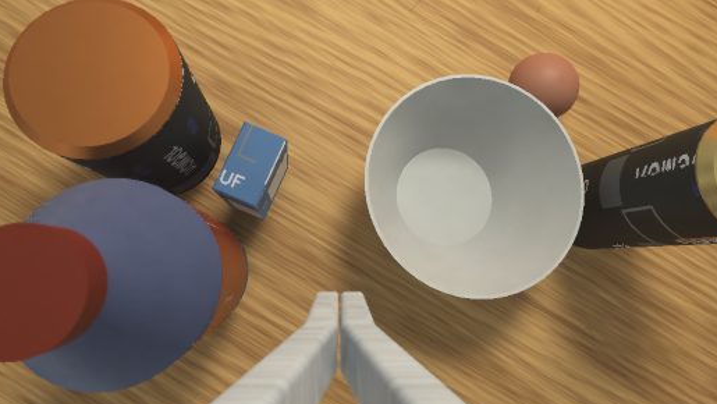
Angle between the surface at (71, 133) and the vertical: 90 deg
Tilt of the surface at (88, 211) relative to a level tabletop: 61 deg
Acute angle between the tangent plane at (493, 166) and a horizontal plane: 63 deg
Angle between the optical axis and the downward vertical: 10 deg
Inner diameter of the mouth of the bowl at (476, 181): 11 cm
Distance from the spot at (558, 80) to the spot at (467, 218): 10 cm
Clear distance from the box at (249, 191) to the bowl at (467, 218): 4 cm
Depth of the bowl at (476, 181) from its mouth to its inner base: 6 cm
